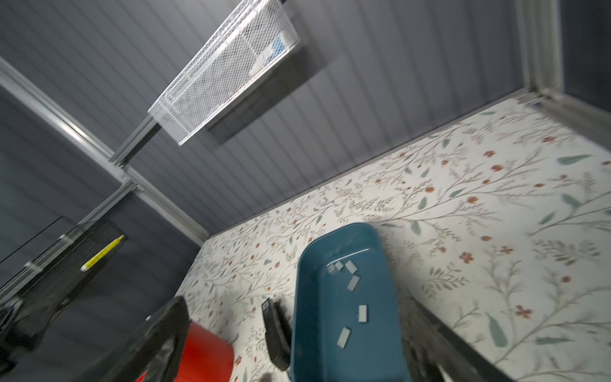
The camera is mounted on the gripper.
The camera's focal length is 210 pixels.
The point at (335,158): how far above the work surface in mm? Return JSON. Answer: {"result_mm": 38}
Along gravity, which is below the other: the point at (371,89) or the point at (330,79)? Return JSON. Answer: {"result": "point at (371,89)"}
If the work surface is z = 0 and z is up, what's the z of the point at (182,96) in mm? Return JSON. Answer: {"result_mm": 420}
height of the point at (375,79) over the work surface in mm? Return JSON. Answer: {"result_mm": 173}
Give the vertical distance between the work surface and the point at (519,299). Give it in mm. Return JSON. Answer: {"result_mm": 0}
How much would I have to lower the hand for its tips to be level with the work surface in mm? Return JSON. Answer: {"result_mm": 276}
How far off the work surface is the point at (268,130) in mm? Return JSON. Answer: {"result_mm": 223}
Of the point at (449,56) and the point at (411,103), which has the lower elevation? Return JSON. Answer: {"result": "point at (411,103)"}
